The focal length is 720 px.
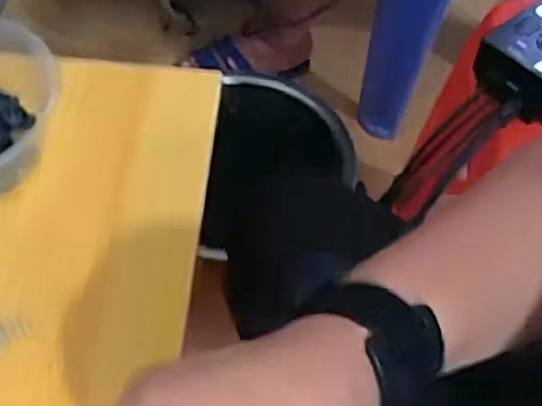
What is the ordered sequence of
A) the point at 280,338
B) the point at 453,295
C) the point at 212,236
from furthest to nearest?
the point at 212,236, the point at 453,295, the point at 280,338

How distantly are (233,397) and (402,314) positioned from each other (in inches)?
2.88

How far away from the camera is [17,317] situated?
1.341 ft

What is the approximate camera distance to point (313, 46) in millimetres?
1110

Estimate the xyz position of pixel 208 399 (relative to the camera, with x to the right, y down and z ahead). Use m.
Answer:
(-0.020, 0.064, 0.238)

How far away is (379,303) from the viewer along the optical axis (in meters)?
0.275

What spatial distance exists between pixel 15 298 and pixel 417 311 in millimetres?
242

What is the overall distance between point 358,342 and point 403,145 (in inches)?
32.73

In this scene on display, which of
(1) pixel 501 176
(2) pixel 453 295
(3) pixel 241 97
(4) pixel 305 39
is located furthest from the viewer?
(4) pixel 305 39

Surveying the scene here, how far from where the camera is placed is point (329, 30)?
1106 mm

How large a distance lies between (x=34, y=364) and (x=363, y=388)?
0.213m

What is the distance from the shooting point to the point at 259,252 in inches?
34.23

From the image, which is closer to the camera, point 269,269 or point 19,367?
point 19,367

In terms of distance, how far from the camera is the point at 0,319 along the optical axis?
1.329 ft

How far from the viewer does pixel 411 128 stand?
1.086m

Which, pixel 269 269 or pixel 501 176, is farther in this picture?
pixel 269 269

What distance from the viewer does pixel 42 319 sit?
1.343 feet

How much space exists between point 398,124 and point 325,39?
0.182 meters

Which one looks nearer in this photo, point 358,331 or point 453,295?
point 358,331

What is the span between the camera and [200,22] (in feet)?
3.664

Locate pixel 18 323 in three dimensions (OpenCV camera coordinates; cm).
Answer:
(-13.7, 6.6, 40.8)

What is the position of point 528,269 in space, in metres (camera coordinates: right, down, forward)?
(0.110, 0.028, 0.302)

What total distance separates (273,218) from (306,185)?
6.1 cm
